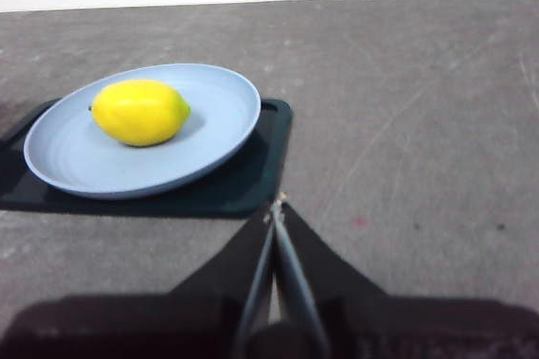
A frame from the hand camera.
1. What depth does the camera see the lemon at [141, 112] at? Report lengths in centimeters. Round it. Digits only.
34
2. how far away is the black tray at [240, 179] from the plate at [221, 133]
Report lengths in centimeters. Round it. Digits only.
6
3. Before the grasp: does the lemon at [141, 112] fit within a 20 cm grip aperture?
yes
